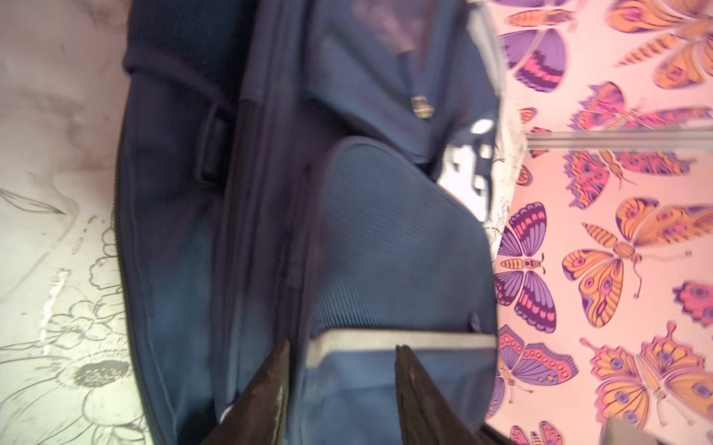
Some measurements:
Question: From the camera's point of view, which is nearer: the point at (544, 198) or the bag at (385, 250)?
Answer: the bag at (385, 250)

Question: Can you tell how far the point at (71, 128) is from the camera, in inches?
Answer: 4.7 inches

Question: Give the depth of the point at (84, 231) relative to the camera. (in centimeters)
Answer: 12.7 centimeters

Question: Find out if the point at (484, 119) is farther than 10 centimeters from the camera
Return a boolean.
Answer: true

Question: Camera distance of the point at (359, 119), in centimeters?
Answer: 14.8 centimeters

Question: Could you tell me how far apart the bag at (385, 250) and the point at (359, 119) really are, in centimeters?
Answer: 7.4 centimeters

